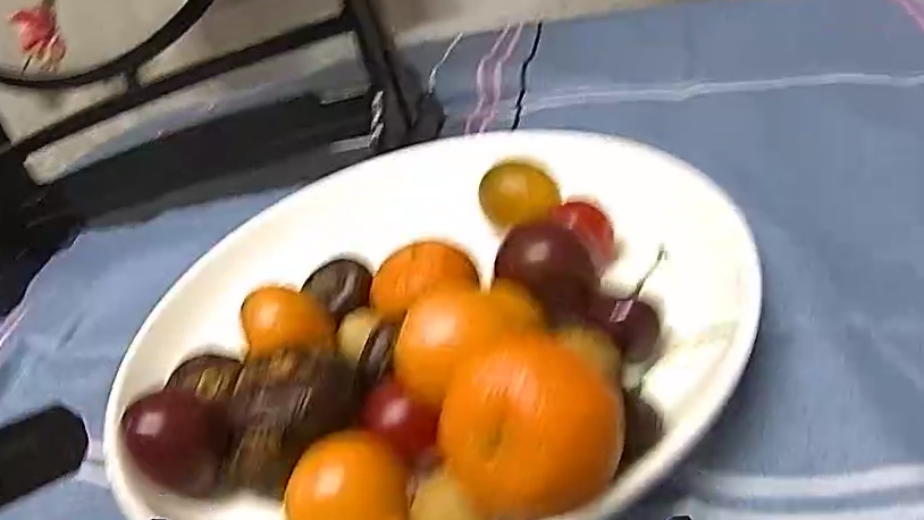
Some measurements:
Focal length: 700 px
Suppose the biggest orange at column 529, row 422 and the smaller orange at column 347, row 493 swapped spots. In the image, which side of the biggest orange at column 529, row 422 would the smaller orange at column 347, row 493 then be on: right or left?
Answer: right
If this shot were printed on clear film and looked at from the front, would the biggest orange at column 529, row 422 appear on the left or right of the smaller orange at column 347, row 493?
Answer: right
